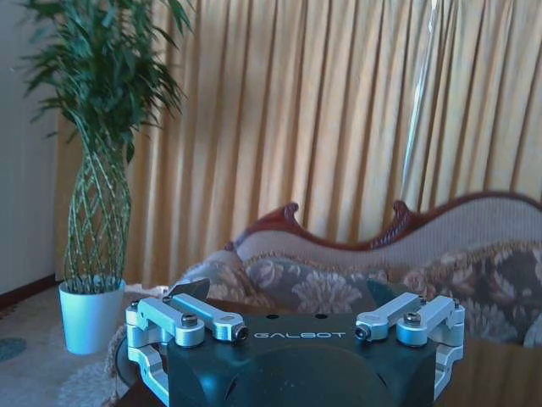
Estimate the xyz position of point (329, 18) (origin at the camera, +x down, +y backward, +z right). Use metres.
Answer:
(-1.244, -2.180, 0.371)

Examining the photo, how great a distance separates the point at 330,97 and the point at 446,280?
1.352 meters

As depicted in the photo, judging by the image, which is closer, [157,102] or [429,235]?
[429,235]

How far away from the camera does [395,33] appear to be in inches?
84.26

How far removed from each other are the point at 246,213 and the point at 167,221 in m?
0.601

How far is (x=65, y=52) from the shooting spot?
1.549m

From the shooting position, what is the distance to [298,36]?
2214 millimetres

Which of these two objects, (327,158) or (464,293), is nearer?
(464,293)

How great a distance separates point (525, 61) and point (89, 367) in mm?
3102

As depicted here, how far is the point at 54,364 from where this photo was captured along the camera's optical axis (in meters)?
1.659

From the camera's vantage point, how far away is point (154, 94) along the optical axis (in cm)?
189.2

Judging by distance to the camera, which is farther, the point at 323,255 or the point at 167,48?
the point at 167,48

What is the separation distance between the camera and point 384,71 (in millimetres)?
2172

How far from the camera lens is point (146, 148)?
2404 millimetres

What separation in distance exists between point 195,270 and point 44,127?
1720 mm

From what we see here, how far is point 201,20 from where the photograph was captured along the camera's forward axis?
7.443ft

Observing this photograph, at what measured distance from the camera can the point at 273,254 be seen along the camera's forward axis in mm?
1604

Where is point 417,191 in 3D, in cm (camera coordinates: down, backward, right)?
(-11.0, -223.0, 97.5)

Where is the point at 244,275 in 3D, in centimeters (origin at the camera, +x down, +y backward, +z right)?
(31.9, -155.6, -13.2)

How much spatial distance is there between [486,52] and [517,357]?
2.232 meters

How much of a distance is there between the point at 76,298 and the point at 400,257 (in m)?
1.671

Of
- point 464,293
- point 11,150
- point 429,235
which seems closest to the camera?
point 464,293

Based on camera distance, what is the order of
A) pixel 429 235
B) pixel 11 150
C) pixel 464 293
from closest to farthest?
1. pixel 464 293
2. pixel 429 235
3. pixel 11 150
